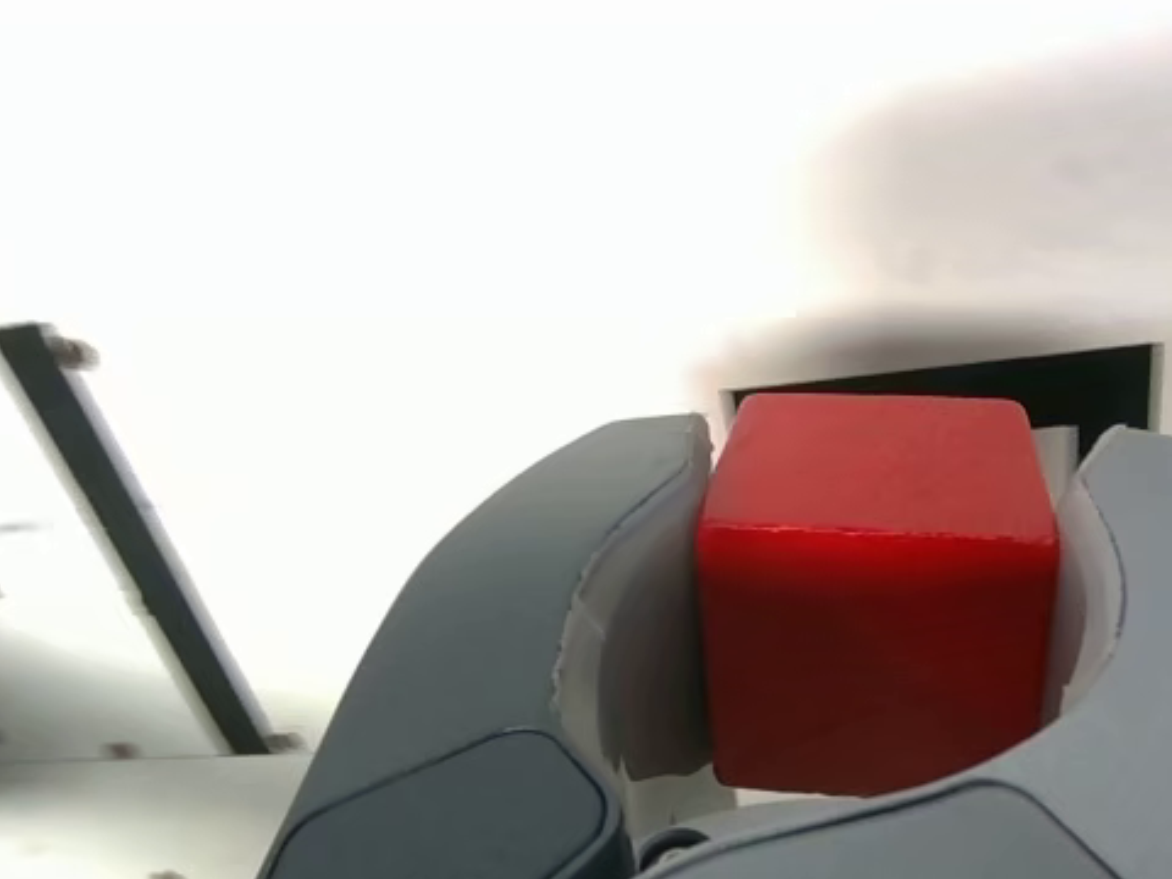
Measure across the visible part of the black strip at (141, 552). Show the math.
Actual size ≈ 14.8 cm
Edges: (13, 326), (255, 753)
Size in the image = √((255 - 13)² + (753 - 326)²) = 491 px
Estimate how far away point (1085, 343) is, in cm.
21.2
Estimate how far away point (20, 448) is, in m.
0.264
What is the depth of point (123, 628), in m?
0.294
